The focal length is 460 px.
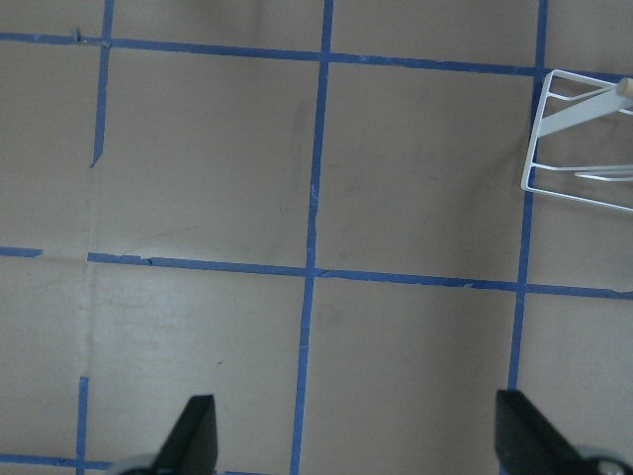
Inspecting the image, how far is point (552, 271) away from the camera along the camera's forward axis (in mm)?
515

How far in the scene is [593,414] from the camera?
1.708ft

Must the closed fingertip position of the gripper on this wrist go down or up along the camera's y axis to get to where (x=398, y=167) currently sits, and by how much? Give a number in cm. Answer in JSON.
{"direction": "up", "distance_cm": 13.5}

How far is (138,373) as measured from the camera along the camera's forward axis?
0.522 meters

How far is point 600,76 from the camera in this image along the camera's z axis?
50.8 centimetres

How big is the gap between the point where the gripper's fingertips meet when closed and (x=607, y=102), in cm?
35.0

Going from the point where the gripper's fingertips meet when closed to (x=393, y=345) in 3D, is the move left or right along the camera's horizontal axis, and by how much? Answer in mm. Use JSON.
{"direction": "right", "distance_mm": 72}

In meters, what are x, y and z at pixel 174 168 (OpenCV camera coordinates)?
(-0.161, -0.077, 0.514)

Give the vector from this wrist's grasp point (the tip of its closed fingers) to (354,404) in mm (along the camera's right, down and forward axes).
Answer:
(29, 131, 361)

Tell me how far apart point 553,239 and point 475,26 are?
0.253 m

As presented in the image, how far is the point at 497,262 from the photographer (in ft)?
1.691

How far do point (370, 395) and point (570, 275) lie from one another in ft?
0.859

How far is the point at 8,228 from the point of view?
0.516 meters

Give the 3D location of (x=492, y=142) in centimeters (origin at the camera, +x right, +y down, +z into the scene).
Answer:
(19.3, -10.5, 51.1)

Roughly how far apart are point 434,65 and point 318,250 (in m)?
0.242

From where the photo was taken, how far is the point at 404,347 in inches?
20.44

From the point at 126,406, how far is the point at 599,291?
551mm

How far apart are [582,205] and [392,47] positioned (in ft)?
0.901

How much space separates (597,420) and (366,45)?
0.497 metres

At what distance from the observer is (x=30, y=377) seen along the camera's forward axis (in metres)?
0.522

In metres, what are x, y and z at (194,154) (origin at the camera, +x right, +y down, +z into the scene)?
(-0.139, -0.092, 0.513)

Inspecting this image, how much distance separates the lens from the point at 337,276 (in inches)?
20.35
